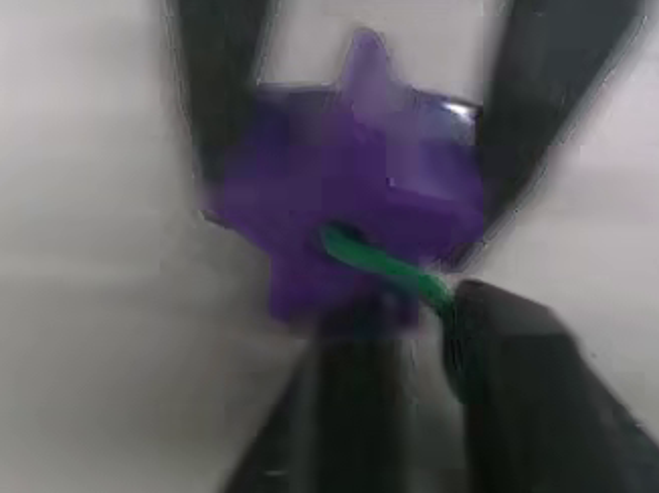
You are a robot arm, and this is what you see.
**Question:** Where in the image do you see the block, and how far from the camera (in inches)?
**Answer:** (344, 190), 3.6 inches

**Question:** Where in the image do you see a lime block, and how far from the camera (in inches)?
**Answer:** lime block not visible

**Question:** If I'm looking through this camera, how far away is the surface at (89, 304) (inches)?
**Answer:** 4.4

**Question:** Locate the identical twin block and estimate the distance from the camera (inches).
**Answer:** not in view

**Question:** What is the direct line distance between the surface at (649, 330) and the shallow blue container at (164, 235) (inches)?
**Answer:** shallow blue container not found

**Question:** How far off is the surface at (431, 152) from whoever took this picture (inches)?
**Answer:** 3.8

